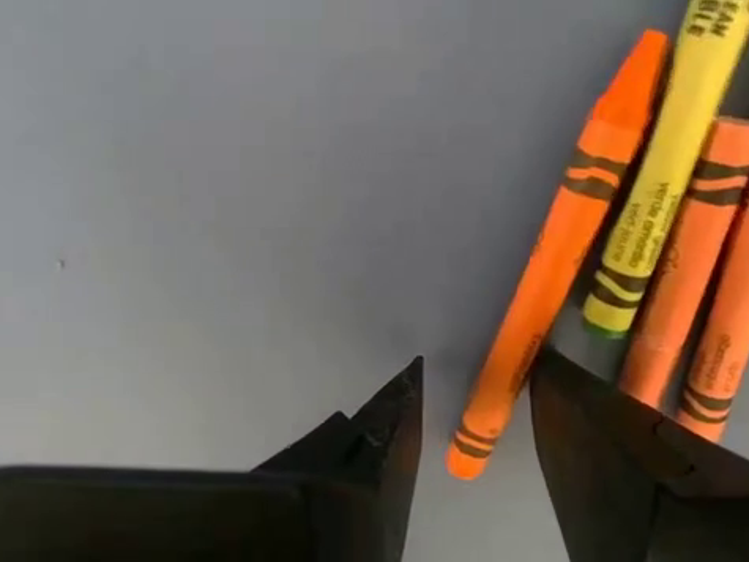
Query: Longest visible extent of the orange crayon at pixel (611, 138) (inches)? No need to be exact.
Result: Roughly 4 in.
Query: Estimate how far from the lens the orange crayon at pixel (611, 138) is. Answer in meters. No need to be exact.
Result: 0.08 m, roughly.
